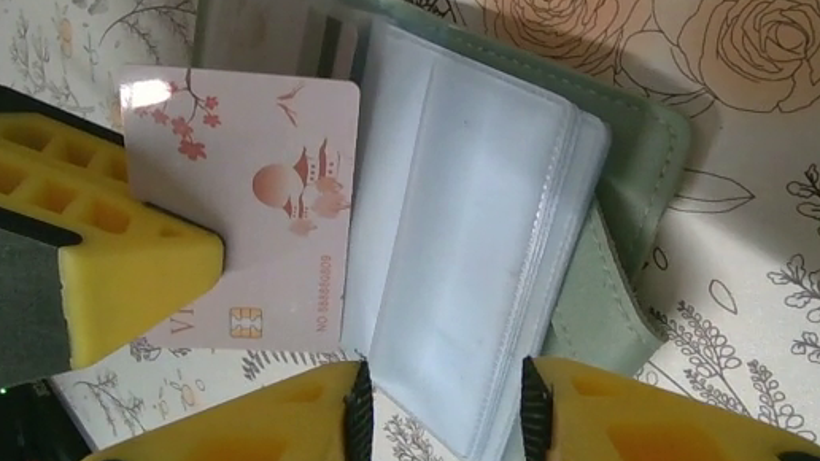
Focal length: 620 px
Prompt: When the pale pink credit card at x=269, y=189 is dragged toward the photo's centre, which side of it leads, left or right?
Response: right

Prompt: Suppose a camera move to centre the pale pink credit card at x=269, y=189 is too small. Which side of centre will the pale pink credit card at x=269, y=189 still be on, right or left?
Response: left

